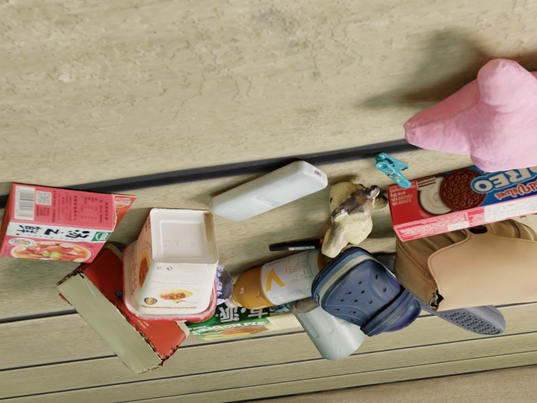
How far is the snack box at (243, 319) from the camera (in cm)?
110.3
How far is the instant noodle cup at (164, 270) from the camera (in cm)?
75.0
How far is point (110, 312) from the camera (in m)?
0.773
